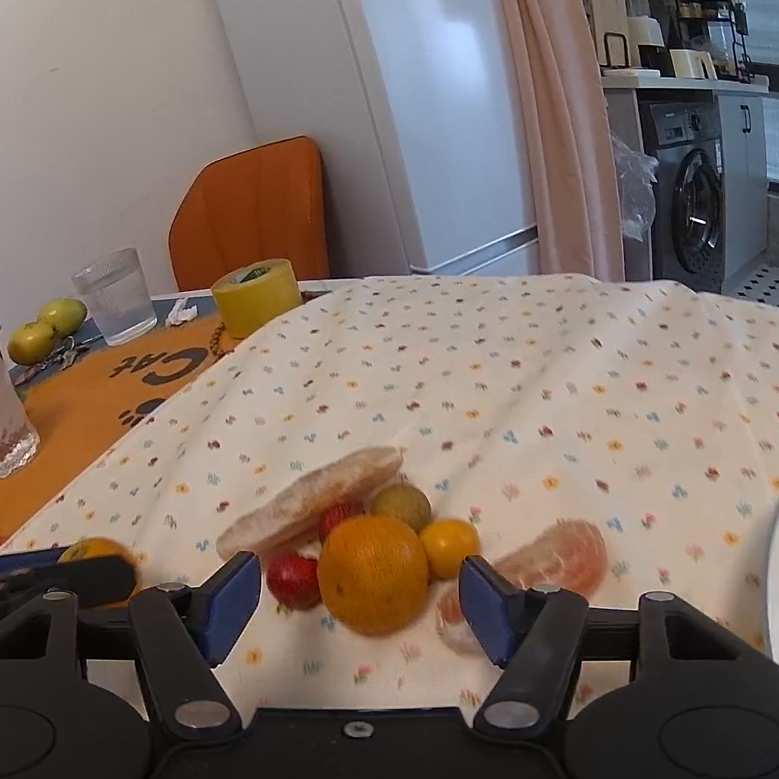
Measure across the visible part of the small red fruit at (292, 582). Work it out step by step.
Real size: about 2.4 cm
Opposite edges: (290, 552), (295, 609)
Apparent size = sqrt((295 - 290)^2 + (609 - 552)^2) = 57 px
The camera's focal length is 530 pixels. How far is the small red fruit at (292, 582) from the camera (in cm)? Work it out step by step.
Depth = focal length * real size / apparent size = 530 * 2.4 / 57 = 22.3 cm
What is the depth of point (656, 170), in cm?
111.6
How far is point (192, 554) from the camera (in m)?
0.25
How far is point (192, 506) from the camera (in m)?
0.27
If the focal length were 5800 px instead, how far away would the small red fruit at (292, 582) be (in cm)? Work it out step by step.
Depth = focal length * real size / apparent size = 5800 * 2.4 / 57 = 244.2 cm
